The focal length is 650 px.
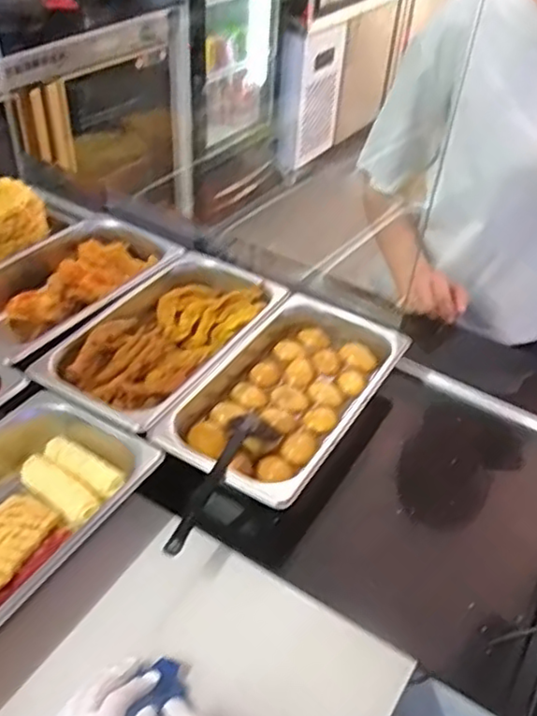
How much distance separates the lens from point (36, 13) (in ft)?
7.579

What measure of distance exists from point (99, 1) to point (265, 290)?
6.019ft

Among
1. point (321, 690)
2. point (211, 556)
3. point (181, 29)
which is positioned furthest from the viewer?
point (181, 29)

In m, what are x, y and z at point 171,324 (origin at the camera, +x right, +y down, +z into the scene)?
(-0.128, -0.043, 0.869)

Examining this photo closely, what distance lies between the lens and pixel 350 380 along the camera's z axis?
0.798 meters

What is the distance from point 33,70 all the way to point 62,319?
1332mm

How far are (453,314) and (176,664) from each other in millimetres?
615

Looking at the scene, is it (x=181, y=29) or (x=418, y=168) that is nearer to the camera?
(x=418, y=168)

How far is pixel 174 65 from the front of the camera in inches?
94.05

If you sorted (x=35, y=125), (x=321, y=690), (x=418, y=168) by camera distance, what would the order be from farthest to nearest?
(x=35, y=125)
(x=418, y=168)
(x=321, y=690)

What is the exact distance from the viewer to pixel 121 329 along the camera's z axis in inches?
32.10

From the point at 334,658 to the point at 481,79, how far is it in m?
0.809

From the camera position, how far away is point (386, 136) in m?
1.054

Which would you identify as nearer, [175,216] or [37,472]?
[37,472]

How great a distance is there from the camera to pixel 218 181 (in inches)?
110.37

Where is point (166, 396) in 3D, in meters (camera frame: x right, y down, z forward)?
(-0.113, 0.044, 0.725)

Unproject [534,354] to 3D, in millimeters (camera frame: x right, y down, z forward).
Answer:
(460, -5, 1124)

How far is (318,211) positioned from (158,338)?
1.559 feet

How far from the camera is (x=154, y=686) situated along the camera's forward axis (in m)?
0.517

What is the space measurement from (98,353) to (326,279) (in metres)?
0.333

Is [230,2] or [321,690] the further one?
[230,2]

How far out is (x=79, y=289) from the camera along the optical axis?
2.925 feet

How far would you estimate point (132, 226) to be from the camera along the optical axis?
0.985 meters
